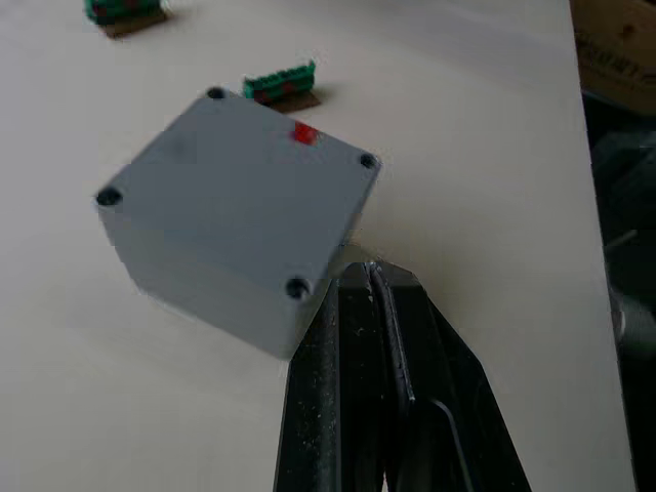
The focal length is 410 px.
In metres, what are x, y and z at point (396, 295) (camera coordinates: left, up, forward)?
(-0.013, -0.010, 0.075)

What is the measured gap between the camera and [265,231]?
0.417 ft

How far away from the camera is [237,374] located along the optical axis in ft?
0.507

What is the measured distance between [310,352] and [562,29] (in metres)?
0.448

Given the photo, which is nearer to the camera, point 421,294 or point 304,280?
point 421,294

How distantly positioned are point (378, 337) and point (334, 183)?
0.086 metres

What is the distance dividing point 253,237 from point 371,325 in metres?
0.066

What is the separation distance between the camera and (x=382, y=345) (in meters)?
0.067

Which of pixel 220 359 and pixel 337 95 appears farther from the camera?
pixel 337 95

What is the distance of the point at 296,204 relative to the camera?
135 millimetres

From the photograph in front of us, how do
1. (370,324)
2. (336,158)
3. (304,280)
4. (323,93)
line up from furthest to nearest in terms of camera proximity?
(323,93) > (336,158) > (304,280) > (370,324)

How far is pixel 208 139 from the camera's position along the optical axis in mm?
146

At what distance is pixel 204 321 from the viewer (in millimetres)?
163

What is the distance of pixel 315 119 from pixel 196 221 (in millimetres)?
140

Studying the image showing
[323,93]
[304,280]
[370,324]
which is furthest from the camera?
[323,93]

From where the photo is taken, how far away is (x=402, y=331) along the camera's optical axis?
67 millimetres

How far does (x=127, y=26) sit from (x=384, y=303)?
10.50 inches

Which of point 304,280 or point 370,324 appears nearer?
point 370,324

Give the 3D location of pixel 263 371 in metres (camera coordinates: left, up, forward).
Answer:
(0.025, -0.050, 0.157)

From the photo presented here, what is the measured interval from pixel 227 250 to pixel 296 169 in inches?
1.65

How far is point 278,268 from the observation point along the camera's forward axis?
12.1cm

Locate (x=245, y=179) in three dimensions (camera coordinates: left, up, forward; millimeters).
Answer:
(28, 22, 138)

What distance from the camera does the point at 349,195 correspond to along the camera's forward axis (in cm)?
14.3
